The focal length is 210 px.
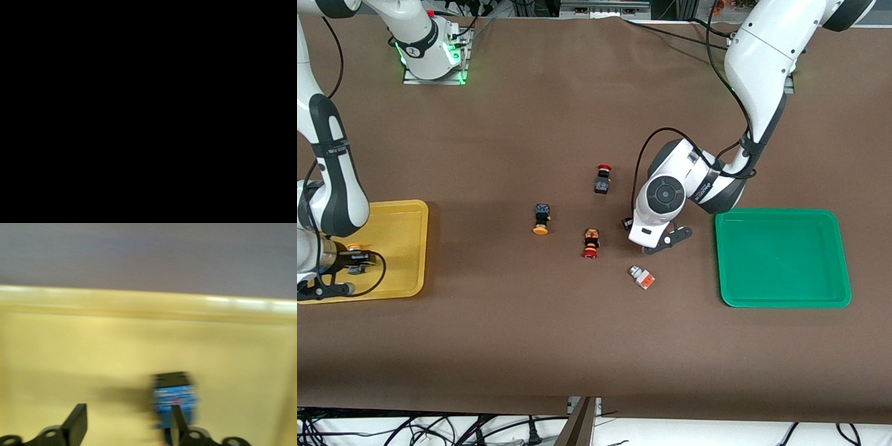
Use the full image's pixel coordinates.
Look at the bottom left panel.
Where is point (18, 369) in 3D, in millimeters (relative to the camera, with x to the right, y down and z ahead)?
(-121, 32, 184)

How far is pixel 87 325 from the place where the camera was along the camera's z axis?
7.06 inches

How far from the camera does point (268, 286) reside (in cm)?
18.0

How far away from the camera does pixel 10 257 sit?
0.532 ft

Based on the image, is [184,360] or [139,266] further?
[184,360]

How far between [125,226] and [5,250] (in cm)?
9.8

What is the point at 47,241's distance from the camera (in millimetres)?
161

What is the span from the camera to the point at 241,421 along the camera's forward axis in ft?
0.695

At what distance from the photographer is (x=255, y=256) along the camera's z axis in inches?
6.85

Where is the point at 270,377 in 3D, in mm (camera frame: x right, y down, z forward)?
(120, 42, 202)

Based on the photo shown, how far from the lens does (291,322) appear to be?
0.183 m

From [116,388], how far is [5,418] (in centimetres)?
11.5

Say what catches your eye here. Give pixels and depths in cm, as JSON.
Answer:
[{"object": "blue servo motor", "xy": [172, 396], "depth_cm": 16.7}]

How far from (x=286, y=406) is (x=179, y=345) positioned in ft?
0.428

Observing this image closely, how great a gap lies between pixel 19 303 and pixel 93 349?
0.068 meters

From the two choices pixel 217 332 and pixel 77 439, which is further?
pixel 217 332

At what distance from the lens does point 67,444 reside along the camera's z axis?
116mm

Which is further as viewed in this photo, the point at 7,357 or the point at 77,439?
the point at 7,357
